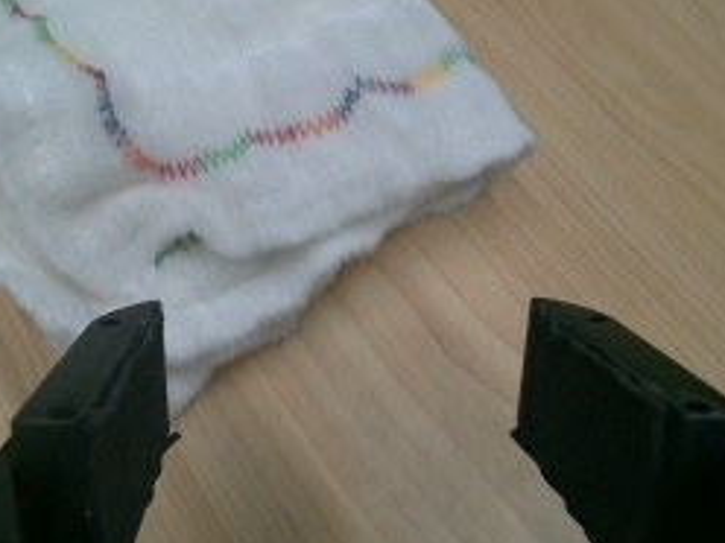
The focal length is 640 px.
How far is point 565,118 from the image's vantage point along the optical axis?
21.6 centimetres

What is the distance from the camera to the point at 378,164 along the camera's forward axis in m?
0.162

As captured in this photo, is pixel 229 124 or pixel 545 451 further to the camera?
pixel 229 124

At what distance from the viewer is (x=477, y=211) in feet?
0.620

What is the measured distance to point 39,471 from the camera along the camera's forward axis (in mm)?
61

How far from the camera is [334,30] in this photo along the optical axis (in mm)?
176

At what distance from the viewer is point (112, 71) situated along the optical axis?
0.479 ft

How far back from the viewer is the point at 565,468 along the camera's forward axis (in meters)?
0.088

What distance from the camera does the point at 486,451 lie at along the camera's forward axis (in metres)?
0.156

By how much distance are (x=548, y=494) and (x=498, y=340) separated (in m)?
0.040

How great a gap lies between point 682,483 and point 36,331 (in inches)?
5.09

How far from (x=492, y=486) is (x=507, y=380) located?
2.7 centimetres

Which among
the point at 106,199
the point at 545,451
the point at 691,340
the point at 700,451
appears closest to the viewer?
the point at 700,451

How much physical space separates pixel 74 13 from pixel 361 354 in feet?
0.363

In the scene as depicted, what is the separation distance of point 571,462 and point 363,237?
8.3cm

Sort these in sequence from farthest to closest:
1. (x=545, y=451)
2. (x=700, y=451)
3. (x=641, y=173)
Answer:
(x=641, y=173) → (x=545, y=451) → (x=700, y=451)

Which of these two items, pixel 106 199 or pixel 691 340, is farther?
pixel 691 340

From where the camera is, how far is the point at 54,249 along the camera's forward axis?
137 millimetres

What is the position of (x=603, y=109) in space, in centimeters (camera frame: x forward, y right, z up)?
(22.2, 7.9, 5.4)

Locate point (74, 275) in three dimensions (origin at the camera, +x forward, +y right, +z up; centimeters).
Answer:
(13.7, -6.5, -0.1)

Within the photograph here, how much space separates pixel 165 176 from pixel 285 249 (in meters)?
0.033

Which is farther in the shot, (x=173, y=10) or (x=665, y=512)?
(x=173, y=10)

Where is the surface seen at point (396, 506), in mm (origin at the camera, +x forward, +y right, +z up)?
(144, 7, -53)
